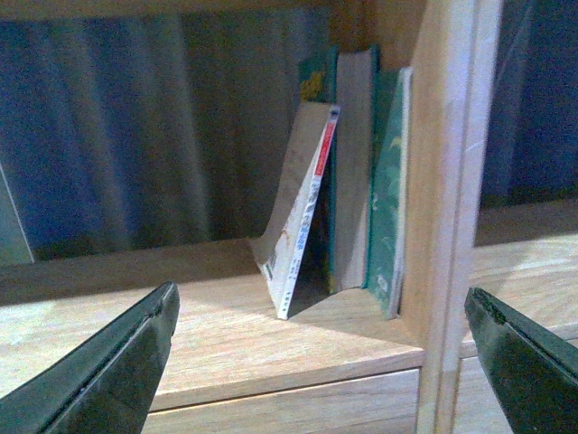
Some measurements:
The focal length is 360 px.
Hey, is the white paperback at x=302, y=212 within 19 centimeters of your fingertips right now? Answer: no
